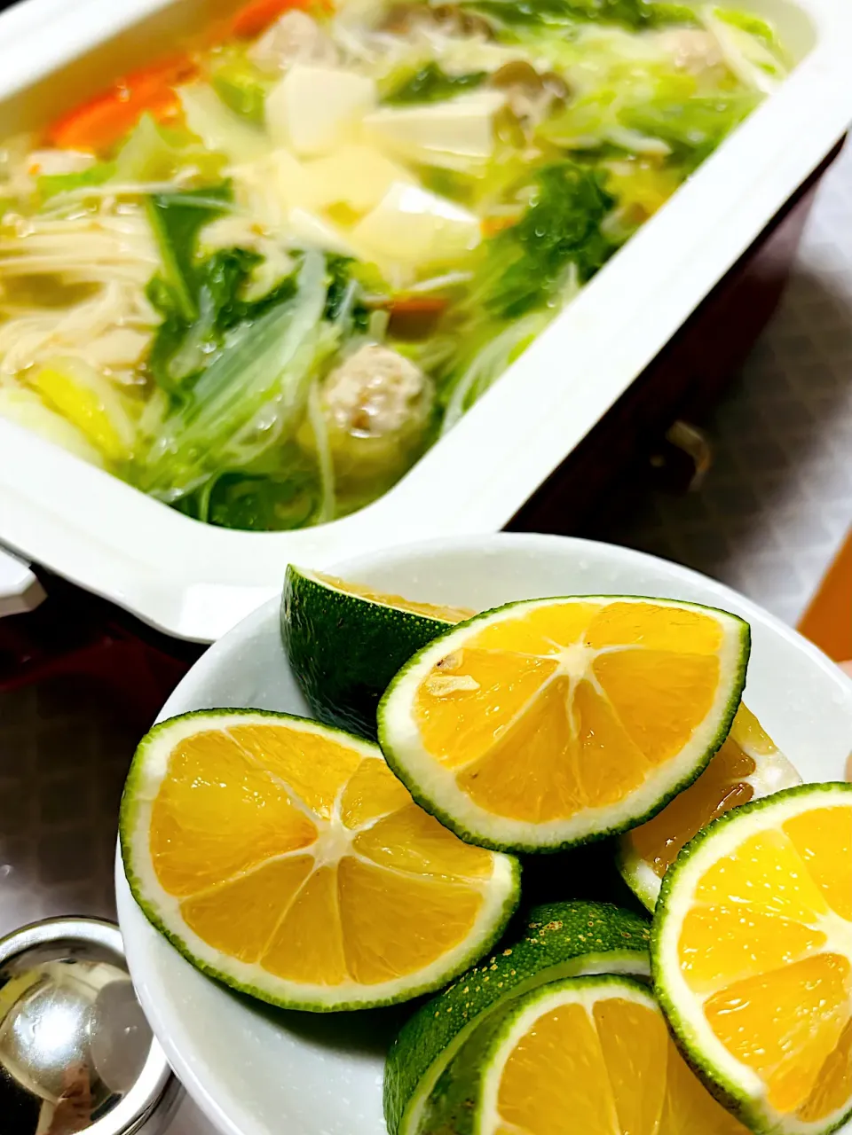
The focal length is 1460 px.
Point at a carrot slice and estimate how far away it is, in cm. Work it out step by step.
Position in the image: (122, 105)
Opposite edges: (51, 144), (194, 65)
Span in pixels = √((194 − 51)² + (144 − 65)²) = 163 px
True span ≈ 5.0 cm
Depth = focal length × true span ÷ span in pixels = 1460 × 5.0 ÷ 163 = 44.8 cm
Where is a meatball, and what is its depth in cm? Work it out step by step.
Position in the image: (377, 395)
Opposite edges: (323, 393), (432, 396)
Span in pixels = √((432 − 323)² + (396 − 393)²) = 109 px
True span ≈ 2.8 cm
Depth = focal length × true span ÷ span in pixels = 1460 × 2.8 ÷ 109 = 37.5 cm
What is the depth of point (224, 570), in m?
0.32
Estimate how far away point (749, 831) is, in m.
0.25
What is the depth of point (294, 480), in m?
0.37
